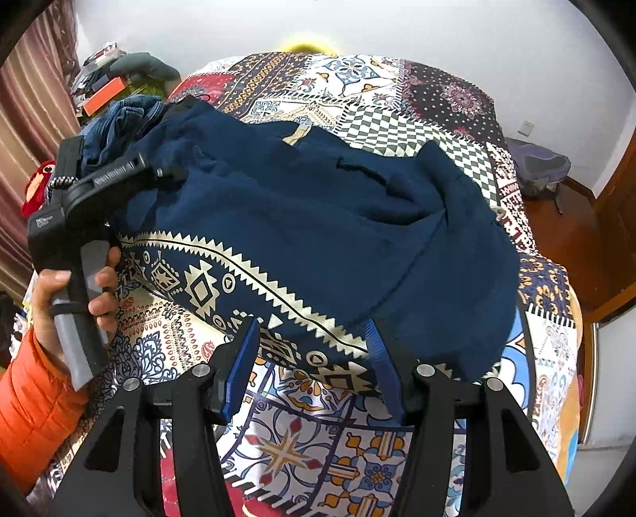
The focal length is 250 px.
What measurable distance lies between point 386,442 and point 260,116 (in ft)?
1.518

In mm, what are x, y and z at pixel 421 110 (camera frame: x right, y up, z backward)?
(201, 274, -350)

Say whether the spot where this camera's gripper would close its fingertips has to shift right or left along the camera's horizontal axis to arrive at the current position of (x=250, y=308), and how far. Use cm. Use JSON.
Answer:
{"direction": "left", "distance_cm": 3.5}

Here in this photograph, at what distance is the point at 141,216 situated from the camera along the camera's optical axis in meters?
0.148

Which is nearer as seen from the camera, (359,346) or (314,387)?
(359,346)

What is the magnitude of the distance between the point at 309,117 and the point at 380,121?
0.114 meters

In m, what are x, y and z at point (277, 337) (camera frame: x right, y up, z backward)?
(-0.018, -0.042, -0.132)

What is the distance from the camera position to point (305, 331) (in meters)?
0.127

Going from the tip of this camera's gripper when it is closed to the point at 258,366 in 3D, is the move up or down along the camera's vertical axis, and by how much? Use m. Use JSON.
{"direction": "down", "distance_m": 0.042}

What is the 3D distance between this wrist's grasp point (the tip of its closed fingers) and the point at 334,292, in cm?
2.4

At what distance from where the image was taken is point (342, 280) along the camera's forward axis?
13.9 cm

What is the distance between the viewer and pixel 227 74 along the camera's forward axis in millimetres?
412

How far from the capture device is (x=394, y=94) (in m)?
0.356

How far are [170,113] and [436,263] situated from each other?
0.437m

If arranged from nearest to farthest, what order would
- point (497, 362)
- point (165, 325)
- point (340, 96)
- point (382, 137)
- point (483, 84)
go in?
1. point (497, 362)
2. point (165, 325)
3. point (382, 137)
4. point (340, 96)
5. point (483, 84)

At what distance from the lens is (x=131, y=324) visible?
0.589 ft

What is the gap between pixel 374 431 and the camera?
0.399ft

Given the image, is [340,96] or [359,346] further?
[340,96]

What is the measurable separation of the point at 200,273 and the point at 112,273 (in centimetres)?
7.5

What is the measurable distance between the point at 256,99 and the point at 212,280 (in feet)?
1.334

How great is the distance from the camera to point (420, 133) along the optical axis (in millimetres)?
323

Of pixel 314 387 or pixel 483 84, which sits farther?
pixel 483 84

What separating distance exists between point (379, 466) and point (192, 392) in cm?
11.5

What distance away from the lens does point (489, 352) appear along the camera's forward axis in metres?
0.117

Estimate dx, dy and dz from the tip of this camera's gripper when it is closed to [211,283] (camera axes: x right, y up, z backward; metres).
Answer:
(-0.061, 0.024, -0.011)

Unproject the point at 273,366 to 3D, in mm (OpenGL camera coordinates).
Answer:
(-28, -78, -172)

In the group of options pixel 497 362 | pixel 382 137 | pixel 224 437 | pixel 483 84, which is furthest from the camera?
pixel 483 84
